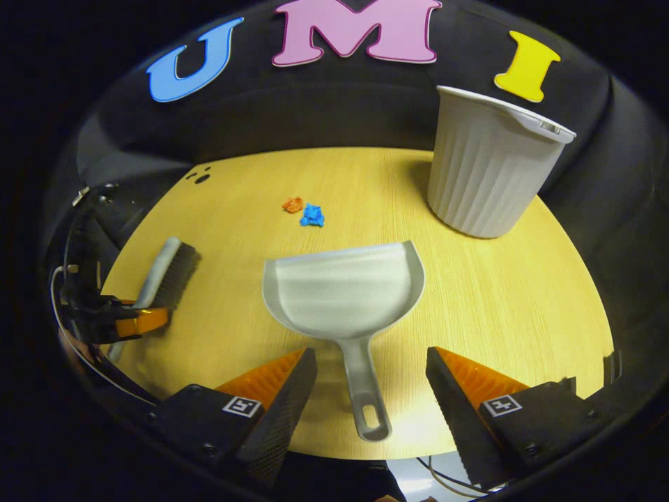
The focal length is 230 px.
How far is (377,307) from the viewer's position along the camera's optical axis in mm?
262

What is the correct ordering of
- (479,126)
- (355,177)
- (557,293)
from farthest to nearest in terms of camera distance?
(355,177)
(557,293)
(479,126)

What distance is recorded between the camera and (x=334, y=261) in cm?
31.2

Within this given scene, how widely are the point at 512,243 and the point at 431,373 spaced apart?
0.34 m

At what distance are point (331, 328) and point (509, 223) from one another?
327 millimetres

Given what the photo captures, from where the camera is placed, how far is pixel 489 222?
0.28 meters

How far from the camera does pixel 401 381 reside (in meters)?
0.20

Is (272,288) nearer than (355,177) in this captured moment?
Yes

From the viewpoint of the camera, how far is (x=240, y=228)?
1.258ft

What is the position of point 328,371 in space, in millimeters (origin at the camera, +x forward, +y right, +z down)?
(220, -12, 154)

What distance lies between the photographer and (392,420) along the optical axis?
0.17m

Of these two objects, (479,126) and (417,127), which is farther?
(417,127)

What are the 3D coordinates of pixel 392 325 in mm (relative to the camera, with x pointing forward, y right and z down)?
(235, 64, 96)

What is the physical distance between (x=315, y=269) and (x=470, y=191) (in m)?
0.25

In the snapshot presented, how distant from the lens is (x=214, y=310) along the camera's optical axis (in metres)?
0.28

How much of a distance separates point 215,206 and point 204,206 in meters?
0.04

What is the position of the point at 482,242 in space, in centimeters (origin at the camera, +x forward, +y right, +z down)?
(32.1, 25.1, -1.9)

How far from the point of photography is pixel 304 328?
0.25m

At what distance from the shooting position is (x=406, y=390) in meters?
0.20

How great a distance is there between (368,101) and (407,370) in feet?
1.99

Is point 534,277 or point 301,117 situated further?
point 301,117

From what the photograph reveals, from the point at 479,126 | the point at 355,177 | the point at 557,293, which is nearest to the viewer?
the point at 479,126

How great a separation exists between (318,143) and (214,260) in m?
0.45
